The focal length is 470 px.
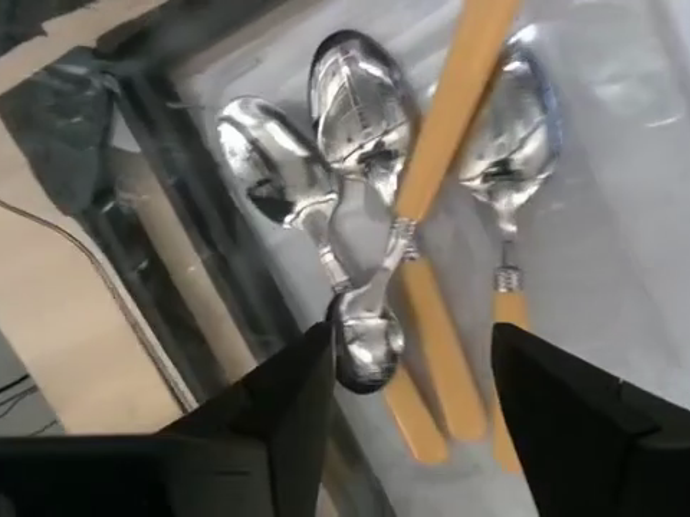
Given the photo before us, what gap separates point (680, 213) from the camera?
168 mm

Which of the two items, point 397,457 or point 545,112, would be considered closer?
point 545,112

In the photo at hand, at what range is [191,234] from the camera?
0.654 feet

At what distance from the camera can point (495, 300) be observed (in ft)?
0.609

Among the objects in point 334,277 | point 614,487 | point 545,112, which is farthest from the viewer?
point 334,277

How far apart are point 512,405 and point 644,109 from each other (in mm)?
134

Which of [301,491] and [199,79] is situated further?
[199,79]

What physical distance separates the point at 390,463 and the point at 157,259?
0.147 metres

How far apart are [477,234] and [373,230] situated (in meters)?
0.043

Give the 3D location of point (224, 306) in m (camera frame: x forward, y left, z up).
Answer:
(0.206, 0.052, -0.021)

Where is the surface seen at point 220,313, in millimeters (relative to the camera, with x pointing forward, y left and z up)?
(208, 54, -24)

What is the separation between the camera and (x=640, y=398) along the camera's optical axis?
0.216 ft

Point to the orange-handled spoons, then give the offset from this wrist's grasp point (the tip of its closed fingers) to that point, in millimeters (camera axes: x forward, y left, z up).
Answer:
(446, 158), offset (52, -19, 55)

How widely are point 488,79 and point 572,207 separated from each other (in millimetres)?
61

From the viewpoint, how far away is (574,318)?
18.9 cm

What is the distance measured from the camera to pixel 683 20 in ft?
0.502

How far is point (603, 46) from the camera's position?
0.161 m

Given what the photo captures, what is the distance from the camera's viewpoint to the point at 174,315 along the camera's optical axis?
211 mm
